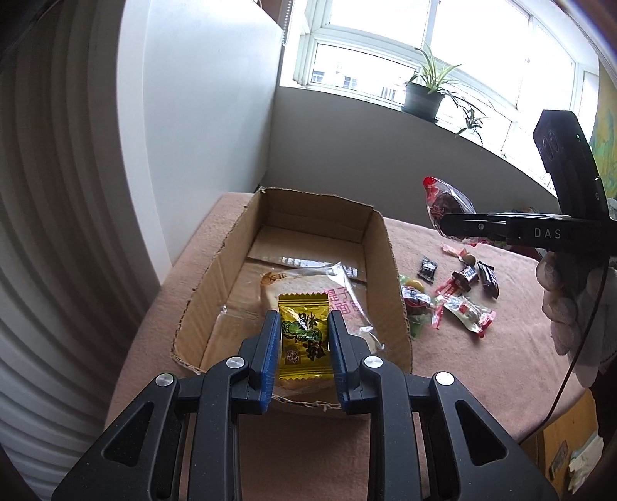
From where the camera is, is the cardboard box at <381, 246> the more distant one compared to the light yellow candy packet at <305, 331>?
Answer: Yes.
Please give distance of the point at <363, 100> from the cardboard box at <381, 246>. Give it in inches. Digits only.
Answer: 23.6
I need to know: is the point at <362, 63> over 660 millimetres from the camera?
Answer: Yes.
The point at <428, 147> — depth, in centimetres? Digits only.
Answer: 68.1
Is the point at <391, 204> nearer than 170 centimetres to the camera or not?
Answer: Yes.
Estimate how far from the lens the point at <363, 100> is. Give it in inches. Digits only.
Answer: 24.2
